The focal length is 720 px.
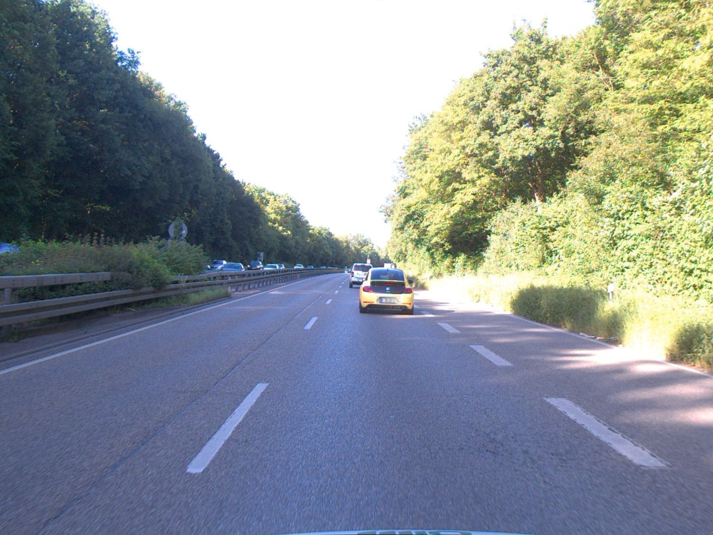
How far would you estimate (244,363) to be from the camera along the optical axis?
36.2ft

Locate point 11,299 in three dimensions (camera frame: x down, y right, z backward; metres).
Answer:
(0.51, -5.83, -12.33)

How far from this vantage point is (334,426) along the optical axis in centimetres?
691

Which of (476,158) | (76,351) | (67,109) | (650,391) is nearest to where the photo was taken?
(650,391)

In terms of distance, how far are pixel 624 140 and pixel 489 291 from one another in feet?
32.0

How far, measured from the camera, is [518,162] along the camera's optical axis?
45.6 m

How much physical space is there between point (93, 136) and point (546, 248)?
42.3 meters

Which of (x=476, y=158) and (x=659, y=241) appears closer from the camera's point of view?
(x=659, y=241)

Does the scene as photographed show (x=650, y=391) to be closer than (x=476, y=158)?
Yes

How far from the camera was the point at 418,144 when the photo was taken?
6394 cm

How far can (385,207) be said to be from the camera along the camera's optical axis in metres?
76.2

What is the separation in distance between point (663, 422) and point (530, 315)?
16663 mm

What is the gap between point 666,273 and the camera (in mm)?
21586

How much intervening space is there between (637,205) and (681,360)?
11.9 meters

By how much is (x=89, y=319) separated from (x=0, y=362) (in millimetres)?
4870

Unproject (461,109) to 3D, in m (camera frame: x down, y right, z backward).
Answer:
(-11.26, 7.90, -53.65)

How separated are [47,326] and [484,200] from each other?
137 feet

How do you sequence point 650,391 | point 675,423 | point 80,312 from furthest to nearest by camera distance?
point 80,312 > point 650,391 > point 675,423

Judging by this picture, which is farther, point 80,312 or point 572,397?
point 80,312

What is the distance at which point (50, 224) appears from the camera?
57.9 m

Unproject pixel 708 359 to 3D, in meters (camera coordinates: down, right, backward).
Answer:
(1.43, 5.77, -11.65)

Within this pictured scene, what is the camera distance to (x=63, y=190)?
184ft

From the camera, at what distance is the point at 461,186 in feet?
171
